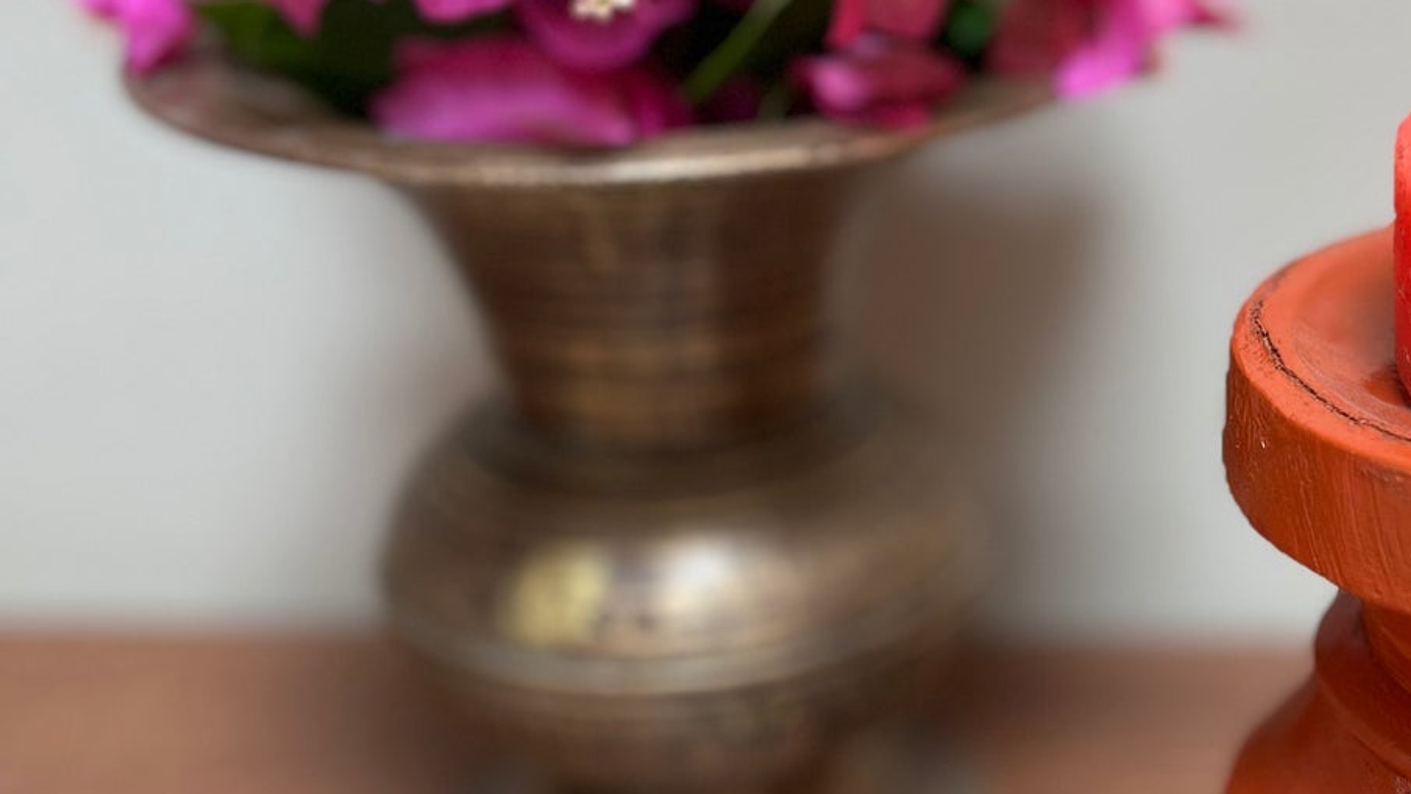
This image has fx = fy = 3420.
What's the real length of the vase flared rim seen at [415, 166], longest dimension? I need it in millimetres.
113 millimeters

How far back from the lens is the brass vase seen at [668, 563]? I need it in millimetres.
468 millimeters

